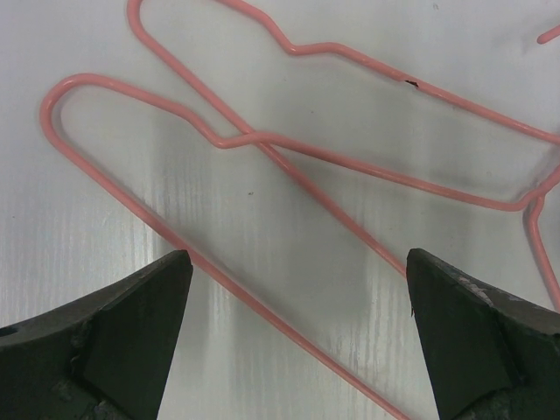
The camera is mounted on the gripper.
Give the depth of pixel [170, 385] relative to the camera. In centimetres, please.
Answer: Somewhere near 17.1 centimetres.
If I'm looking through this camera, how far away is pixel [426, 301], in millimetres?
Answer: It's 123 millimetres away.
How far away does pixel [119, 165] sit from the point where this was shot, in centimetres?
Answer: Around 16.9 centimetres.
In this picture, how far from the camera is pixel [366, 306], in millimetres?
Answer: Pixel [366, 306] sits about 177 millimetres away.
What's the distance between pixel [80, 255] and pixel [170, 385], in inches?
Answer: Straight line: 2.7 inches.
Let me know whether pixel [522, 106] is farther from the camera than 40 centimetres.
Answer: No.
